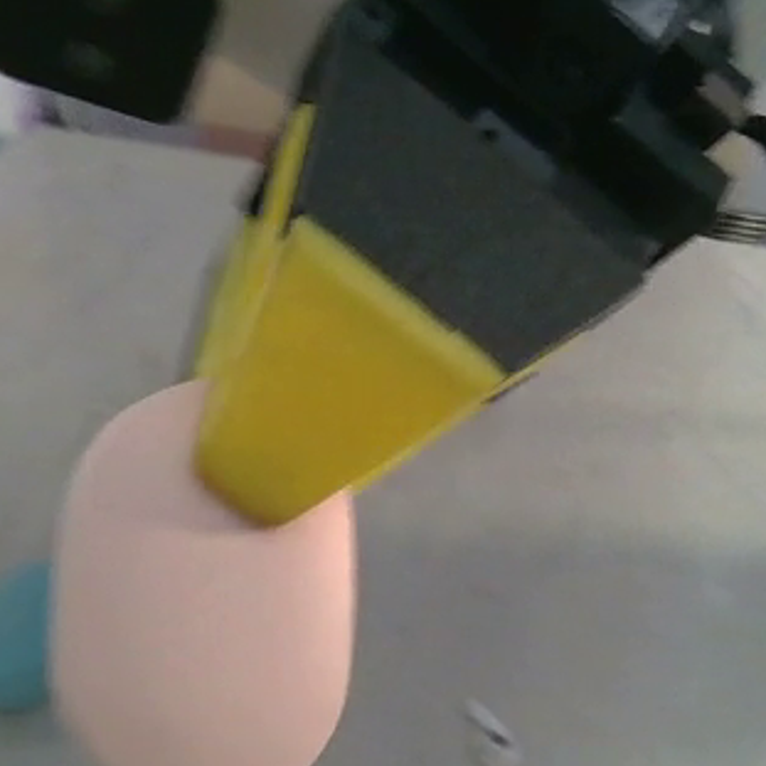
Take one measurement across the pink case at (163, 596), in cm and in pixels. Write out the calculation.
Real size: about 4.2 cm
Edges: (52, 591), (354, 606)
Size in pixels = sqrt((354 - 52)^2 + (606 - 591)^2) = 302 px
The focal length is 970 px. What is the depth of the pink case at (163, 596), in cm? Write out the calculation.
Depth = focal length * real size / size in pixels = 970 * 4.2 / 302 = 13.5 cm
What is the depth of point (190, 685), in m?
0.13
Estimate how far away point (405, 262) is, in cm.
12.9
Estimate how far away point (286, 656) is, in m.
0.13
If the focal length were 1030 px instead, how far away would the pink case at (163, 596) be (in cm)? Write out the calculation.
Depth = focal length * real size / size in pixels = 1030 * 4.2 / 302 = 14.3 cm
